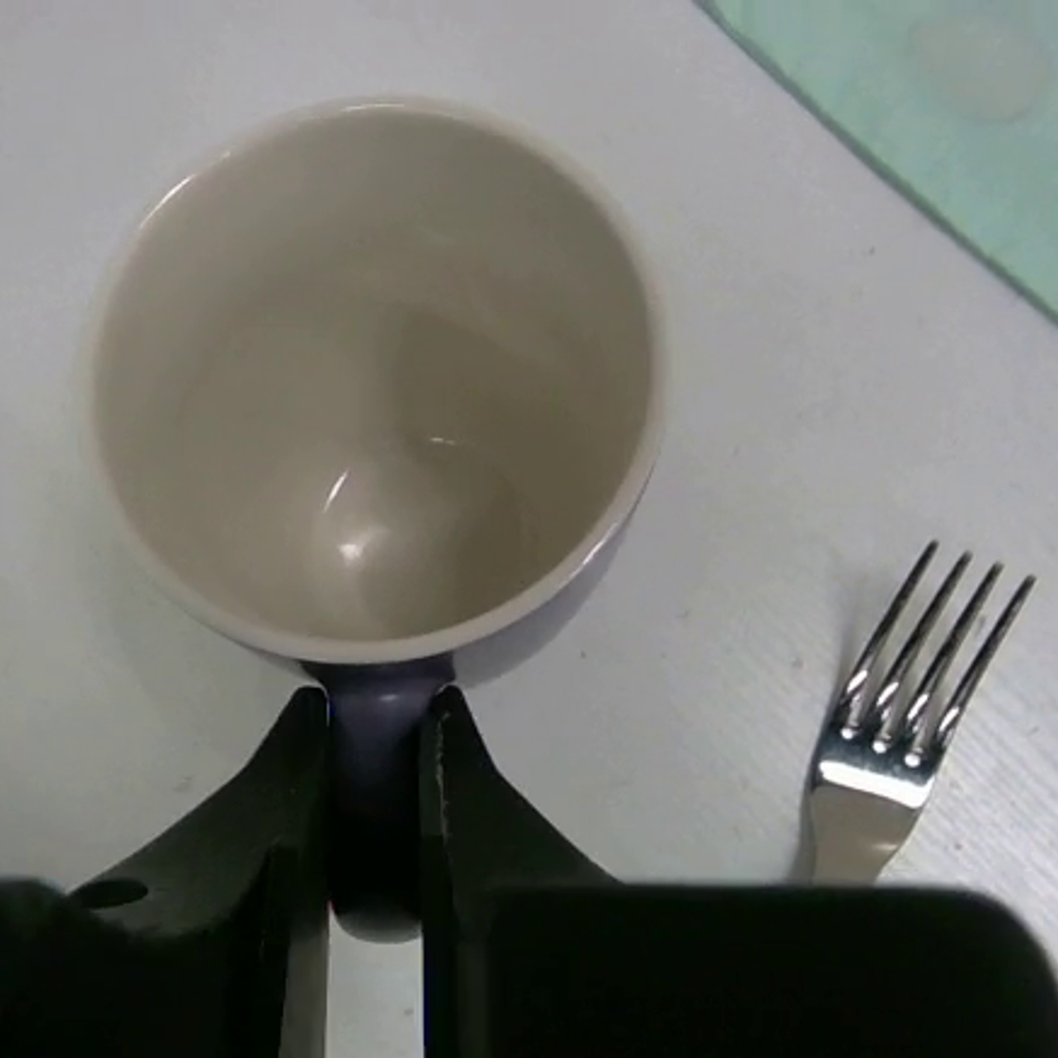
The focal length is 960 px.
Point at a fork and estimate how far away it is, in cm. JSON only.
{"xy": [884, 739], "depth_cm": 20.4}
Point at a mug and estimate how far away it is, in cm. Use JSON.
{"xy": [374, 369], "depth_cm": 18.2}
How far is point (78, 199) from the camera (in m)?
0.260
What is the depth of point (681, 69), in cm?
24.4
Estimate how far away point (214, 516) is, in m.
0.165
